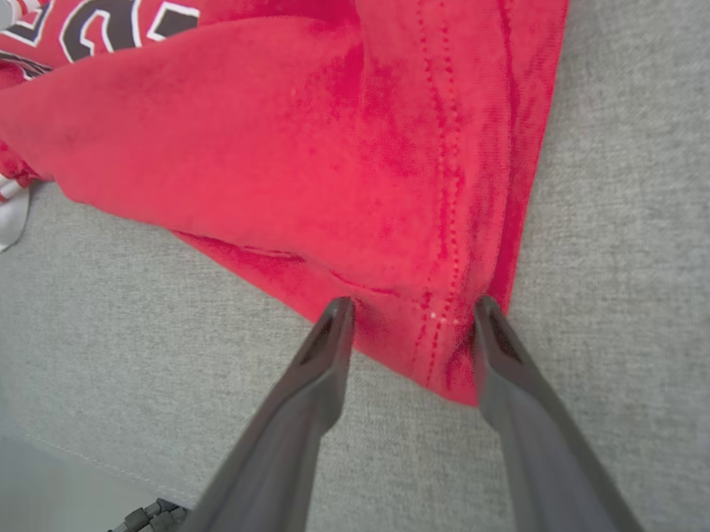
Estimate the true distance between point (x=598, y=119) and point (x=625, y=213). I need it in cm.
2.4 cm
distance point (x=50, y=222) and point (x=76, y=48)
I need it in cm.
9.7 cm
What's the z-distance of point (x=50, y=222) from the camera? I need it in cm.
23.4 cm
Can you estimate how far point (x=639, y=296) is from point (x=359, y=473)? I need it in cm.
8.8 cm
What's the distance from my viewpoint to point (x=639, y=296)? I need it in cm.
8.3 cm
